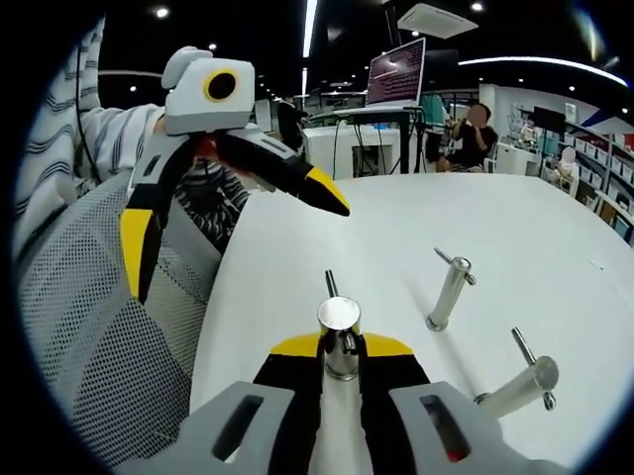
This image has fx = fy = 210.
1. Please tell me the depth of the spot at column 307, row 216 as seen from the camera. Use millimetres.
I'd estimate 318 millimetres.
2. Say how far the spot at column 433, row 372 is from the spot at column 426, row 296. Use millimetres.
It's about 73 millimetres.
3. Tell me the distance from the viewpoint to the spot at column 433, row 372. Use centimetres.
That's 11.0 centimetres.
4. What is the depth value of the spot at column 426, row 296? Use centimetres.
Maybe 16.9 centimetres.
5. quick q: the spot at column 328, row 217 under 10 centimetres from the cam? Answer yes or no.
No.
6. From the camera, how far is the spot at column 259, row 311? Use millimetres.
Roughly 170 millimetres.
